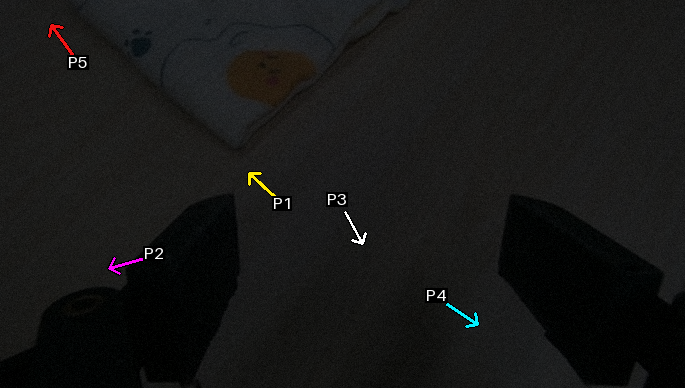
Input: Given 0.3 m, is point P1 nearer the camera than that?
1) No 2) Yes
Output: 2) Yes
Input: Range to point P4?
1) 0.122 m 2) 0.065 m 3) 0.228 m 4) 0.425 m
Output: 1) 0.122 m
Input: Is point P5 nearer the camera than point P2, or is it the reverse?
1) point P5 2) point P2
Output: 2) point P2
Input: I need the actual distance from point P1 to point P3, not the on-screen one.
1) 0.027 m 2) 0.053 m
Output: 2) 0.053 m
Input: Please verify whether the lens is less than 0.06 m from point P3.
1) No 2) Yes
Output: 1) No
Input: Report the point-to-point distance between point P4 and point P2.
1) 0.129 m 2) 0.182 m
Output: 1) 0.129 m
